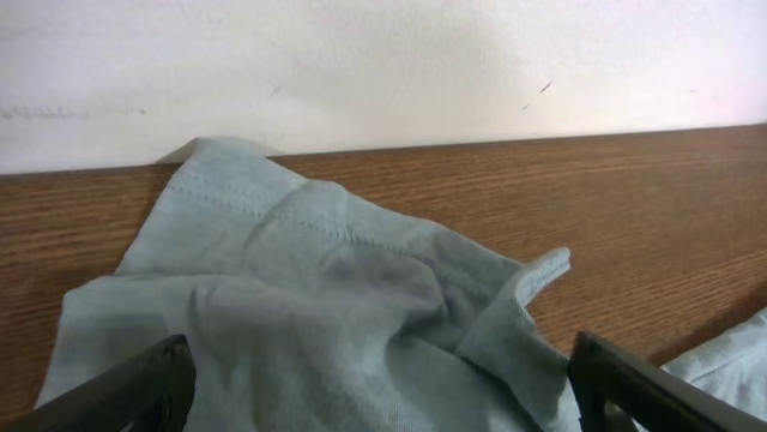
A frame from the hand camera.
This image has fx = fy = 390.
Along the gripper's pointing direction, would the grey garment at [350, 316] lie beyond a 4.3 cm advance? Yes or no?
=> no
